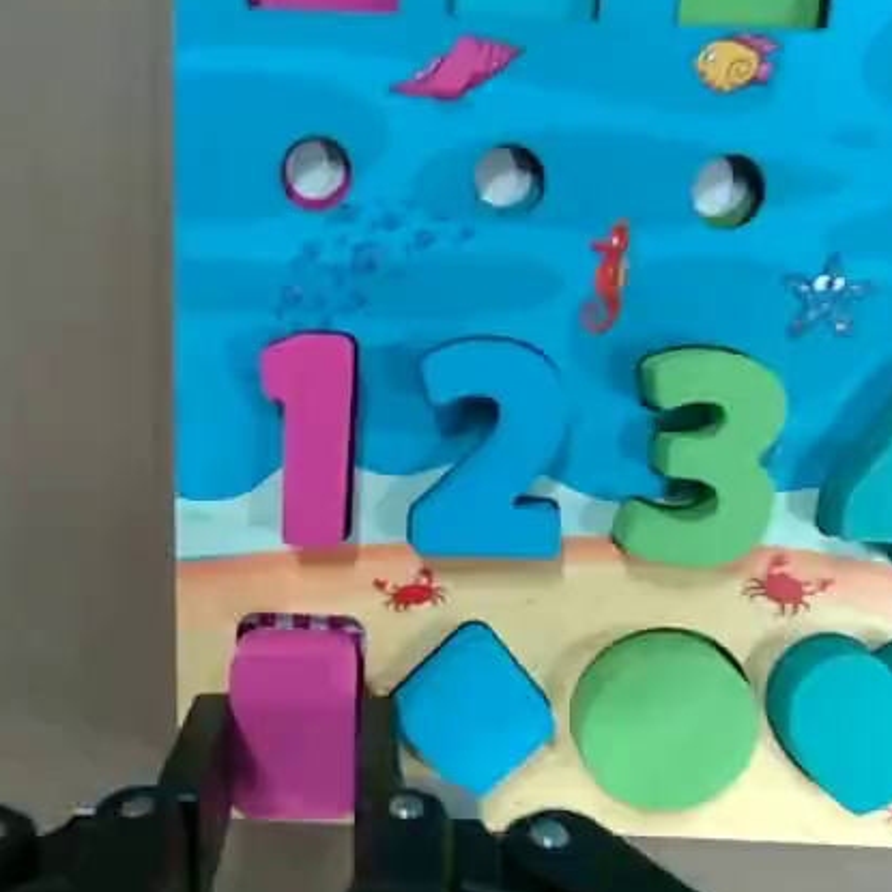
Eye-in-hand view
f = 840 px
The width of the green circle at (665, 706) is 33 mm.
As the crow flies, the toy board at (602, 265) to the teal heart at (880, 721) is 98 mm.
